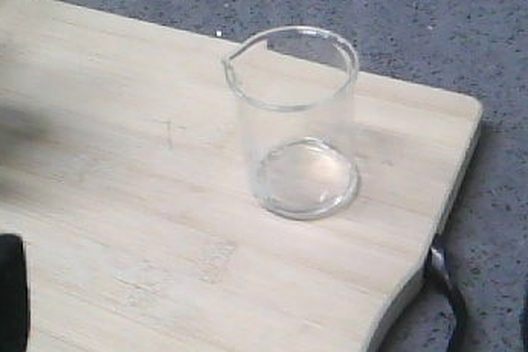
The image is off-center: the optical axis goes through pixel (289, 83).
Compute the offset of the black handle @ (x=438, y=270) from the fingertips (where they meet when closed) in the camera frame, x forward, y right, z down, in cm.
[16.0, 5.5, 3.8]
